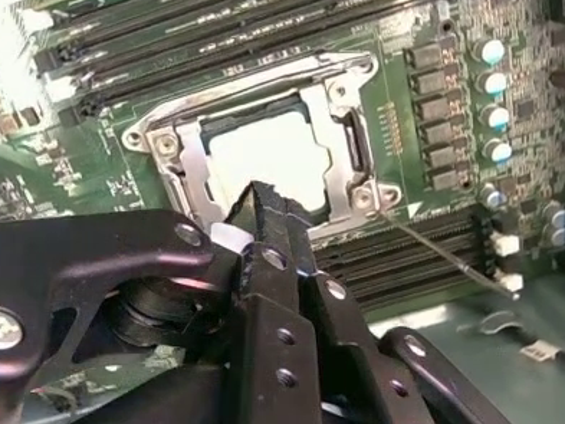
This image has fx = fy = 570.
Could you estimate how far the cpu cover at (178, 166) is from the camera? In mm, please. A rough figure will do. 228 millimeters
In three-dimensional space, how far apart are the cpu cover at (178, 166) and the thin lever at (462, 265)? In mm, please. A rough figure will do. 133 millimeters
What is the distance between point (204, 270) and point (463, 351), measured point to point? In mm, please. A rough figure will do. 177 millimeters
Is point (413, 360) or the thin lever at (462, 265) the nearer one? point (413, 360)
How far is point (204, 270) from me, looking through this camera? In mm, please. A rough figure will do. 112 millimeters
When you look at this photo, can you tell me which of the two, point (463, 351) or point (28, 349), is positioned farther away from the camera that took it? point (463, 351)
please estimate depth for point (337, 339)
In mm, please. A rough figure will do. 105 millimeters
